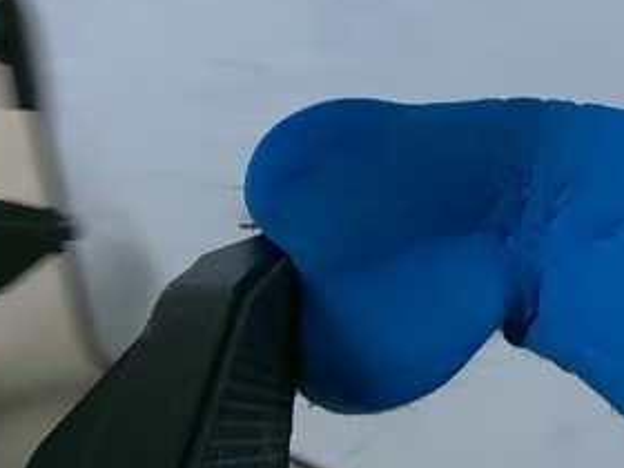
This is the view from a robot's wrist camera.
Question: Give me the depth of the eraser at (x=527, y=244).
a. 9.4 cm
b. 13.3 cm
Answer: a

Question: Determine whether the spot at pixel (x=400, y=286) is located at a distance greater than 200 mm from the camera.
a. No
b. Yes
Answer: a

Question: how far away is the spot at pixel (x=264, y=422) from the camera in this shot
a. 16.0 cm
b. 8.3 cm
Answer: b

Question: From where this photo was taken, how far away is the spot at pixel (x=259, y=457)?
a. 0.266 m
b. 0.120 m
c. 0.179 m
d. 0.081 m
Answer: d

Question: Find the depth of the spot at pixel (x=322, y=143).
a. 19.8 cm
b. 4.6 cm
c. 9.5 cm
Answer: c

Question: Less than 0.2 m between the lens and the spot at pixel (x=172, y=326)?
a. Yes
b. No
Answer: a

